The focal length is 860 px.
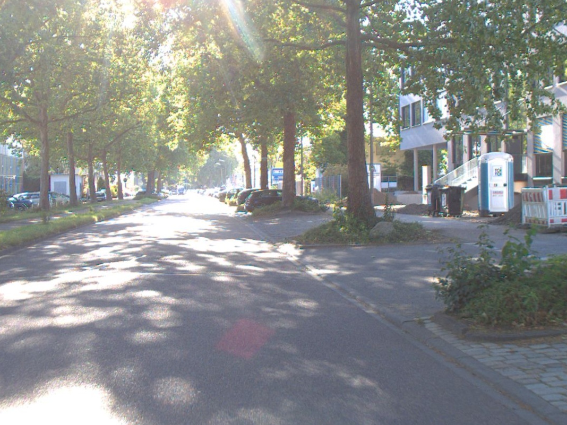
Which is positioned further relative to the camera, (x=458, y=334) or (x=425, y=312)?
(x=425, y=312)

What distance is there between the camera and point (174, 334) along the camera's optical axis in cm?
904

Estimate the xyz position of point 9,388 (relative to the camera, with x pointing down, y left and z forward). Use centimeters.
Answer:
(128, 209, 644)

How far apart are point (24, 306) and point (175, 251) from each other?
1049 centimetres

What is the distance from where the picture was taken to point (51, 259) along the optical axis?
19.6 metres

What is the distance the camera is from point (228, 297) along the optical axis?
40.8 feet

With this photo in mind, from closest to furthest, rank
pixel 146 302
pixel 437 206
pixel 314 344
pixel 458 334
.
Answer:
pixel 314 344 < pixel 458 334 < pixel 146 302 < pixel 437 206

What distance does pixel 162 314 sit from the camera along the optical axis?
10520 millimetres

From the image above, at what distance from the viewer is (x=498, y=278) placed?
10200 mm

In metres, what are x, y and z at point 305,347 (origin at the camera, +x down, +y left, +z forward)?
(1.27, -0.21, 8.51)

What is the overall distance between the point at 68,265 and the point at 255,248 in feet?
23.2

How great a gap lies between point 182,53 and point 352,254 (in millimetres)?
29096

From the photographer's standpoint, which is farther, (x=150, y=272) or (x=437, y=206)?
(x=437, y=206)

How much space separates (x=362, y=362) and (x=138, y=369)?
206cm

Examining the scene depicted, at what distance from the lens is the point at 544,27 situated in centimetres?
2289

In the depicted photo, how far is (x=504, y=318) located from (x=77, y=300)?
5.84 m

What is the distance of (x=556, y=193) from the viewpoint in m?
22.5

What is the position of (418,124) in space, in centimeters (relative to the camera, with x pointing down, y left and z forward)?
(-670, -1076, 6976)

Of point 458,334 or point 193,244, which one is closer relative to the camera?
point 458,334

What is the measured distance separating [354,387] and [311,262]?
12623mm

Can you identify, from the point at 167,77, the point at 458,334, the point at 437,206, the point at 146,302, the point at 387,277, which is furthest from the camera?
the point at 167,77

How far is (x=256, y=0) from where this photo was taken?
920 inches

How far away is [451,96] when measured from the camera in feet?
92.8
